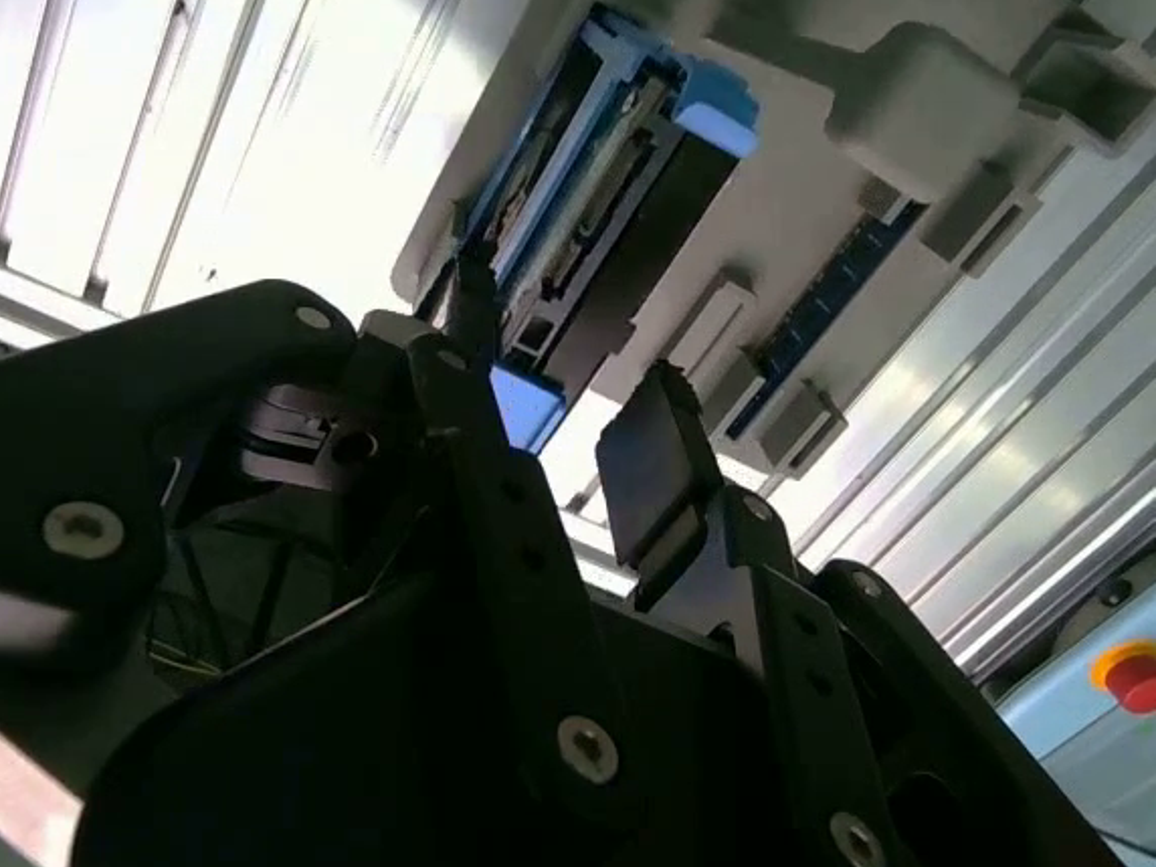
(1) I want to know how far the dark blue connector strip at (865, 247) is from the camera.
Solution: 312 millimetres
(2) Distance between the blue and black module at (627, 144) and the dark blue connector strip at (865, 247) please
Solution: 189 millimetres
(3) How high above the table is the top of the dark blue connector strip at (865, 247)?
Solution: 29 millimetres
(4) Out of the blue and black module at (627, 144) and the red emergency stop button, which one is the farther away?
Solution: The red emergency stop button
